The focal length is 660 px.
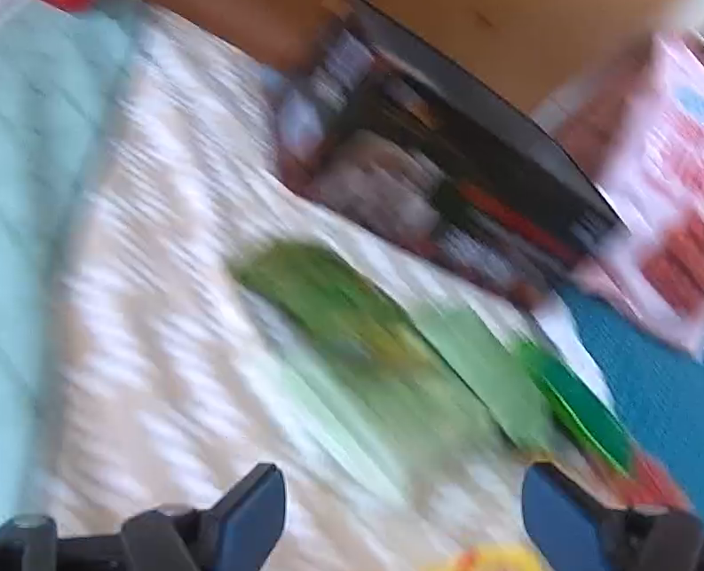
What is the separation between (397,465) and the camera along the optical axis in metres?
0.203

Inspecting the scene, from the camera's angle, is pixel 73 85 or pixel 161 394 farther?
pixel 73 85

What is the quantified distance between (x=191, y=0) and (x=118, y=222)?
266mm

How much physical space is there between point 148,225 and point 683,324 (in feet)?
1.535

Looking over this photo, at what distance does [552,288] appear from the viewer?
403mm

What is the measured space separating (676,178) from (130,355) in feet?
1.467

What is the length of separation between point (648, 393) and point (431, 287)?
0.213m

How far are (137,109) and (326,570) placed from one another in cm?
21.7

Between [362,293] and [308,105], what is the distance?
125 mm

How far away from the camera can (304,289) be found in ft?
0.820

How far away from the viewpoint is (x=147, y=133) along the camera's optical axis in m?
0.282

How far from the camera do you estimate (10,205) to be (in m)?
0.187

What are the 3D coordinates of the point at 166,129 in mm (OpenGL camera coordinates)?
(-84, 71, -285)

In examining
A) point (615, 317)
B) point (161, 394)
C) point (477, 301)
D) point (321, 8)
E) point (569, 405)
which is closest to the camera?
point (161, 394)

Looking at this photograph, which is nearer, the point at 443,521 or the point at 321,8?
the point at 443,521

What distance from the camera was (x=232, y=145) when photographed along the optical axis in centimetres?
31.8

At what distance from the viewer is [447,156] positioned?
326 millimetres

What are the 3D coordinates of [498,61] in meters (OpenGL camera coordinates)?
(0.114, 0.180, -0.498)

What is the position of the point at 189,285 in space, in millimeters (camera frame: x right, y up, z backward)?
(-58, 1, -231)

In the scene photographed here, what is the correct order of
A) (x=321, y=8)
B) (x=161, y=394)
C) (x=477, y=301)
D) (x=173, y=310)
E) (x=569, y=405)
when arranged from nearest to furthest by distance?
1. (x=161, y=394)
2. (x=173, y=310)
3. (x=569, y=405)
4. (x=477, y=301)
5. (x=321, y=8)

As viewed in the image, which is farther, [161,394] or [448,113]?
[448,113]

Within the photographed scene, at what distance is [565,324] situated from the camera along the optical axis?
42.9cm

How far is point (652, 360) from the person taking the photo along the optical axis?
489 mm
